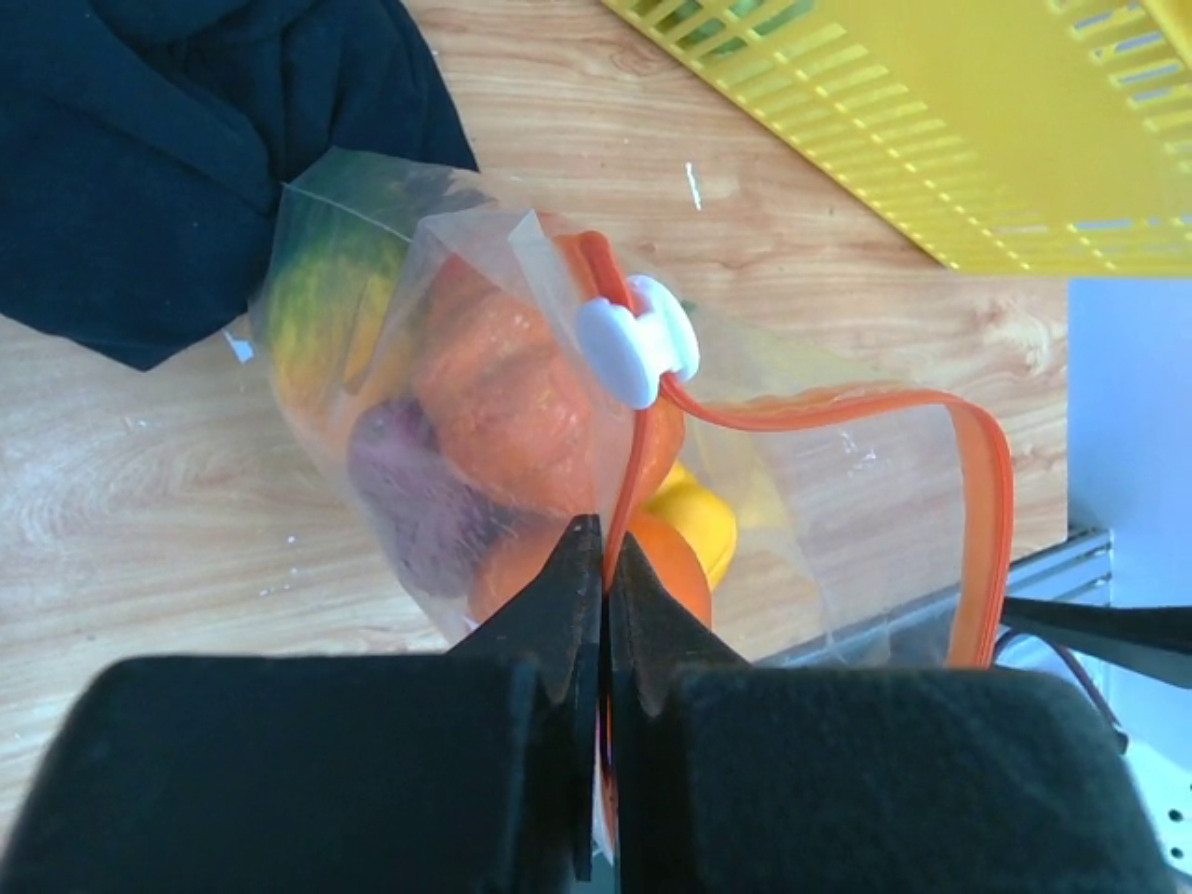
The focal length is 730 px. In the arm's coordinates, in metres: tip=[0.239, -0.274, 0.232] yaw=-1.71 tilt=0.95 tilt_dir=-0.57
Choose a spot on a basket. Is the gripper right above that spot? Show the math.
Basket: pixel (1015, 131)
Where the gripper would land: (376, 473)
Offset right in the picture ≈ 0.251 m
Offset up in the picture ≈ 0.162 m
Picture right, in the arm's axes = (cos(yaw), sin(yaw)) = (cos(-1.71), sin(-1.71)) = (-0.139, -0.990)
Picture up, in the arm's axes = (-sin(yaw), cos(yaw)) = (0.990, -0.139)
Move = offset right · picture right + offset up · picture up = 0.251 · (-0.139, -0.990) + 0.162 · (0.990, -0.139) = (0.125, -0.271) m
Target = tip + move = (0.239, -0.274) + (0.125, -0.271) = (0.364, -0.545) m
Length of the move = √(0.125² + (-0.271)²) = 0.298 m
Lined up (within 0.02 m)? 0.298 ≥ 0.02, so no
